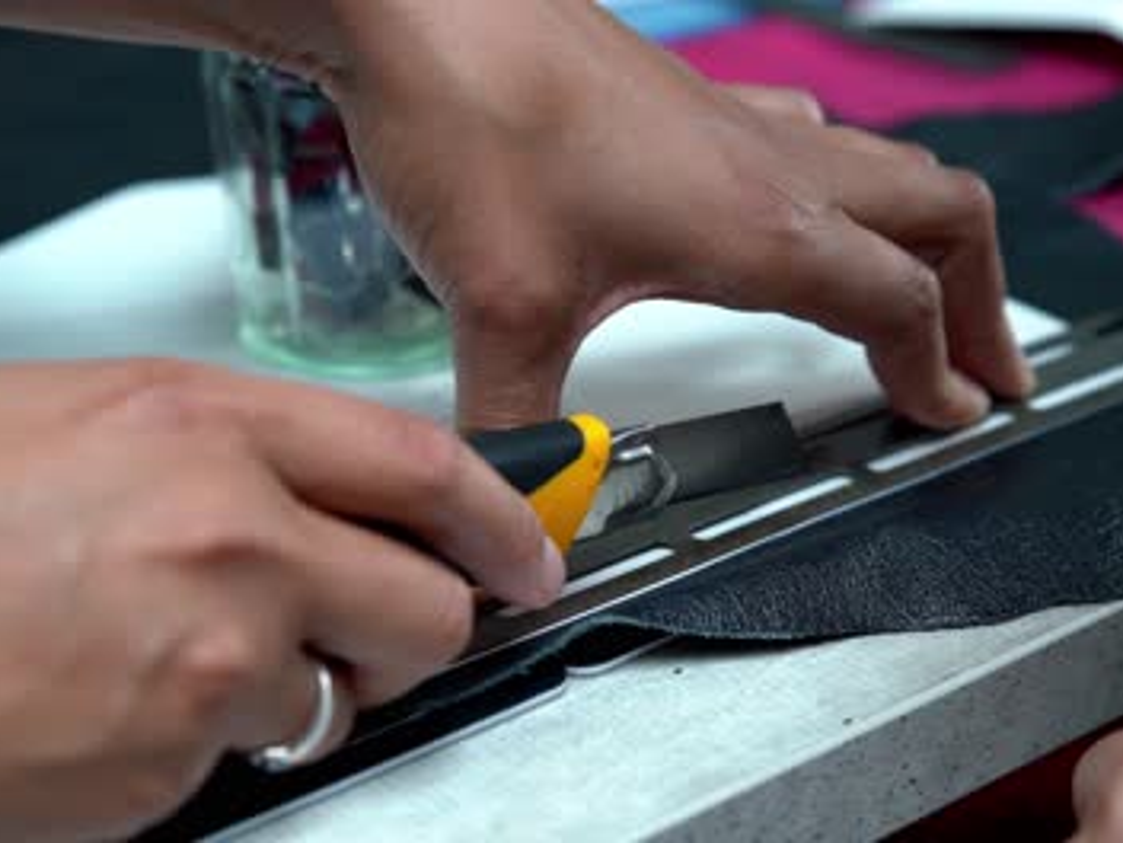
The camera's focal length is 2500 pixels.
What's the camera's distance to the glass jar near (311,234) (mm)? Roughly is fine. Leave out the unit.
666

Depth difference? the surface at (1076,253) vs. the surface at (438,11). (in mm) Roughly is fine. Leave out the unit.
152

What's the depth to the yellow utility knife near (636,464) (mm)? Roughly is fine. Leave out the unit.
547

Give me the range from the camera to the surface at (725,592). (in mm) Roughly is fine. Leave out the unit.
537

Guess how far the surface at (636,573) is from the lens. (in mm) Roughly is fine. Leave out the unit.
545

